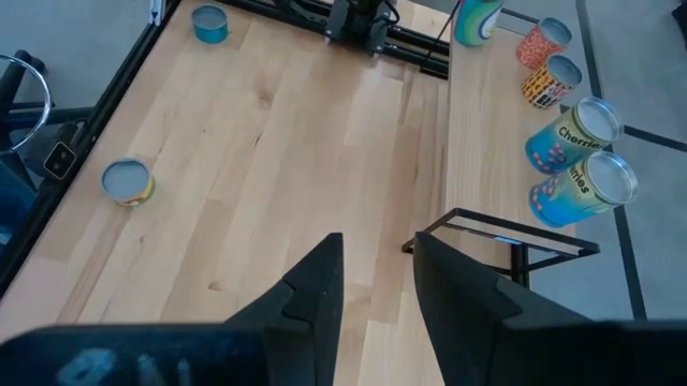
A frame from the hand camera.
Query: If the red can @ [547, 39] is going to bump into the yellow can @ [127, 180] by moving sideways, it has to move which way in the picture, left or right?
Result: left
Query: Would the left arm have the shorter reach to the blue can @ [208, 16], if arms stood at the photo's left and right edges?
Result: yes
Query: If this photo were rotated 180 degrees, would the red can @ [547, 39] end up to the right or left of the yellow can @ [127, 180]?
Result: left
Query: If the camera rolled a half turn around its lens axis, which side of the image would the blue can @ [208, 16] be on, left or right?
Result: right
